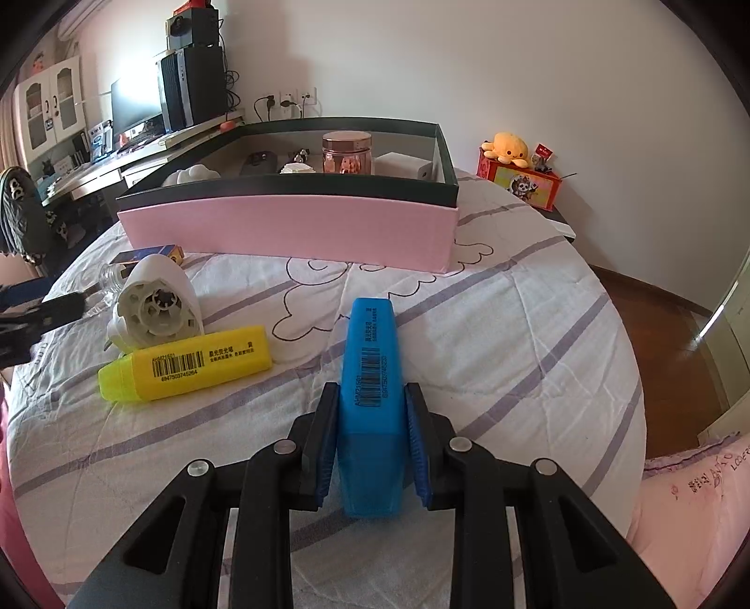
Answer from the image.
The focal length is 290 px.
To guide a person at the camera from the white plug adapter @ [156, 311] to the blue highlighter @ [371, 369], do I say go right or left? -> Right.
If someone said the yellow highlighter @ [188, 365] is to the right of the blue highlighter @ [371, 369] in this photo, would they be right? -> No.
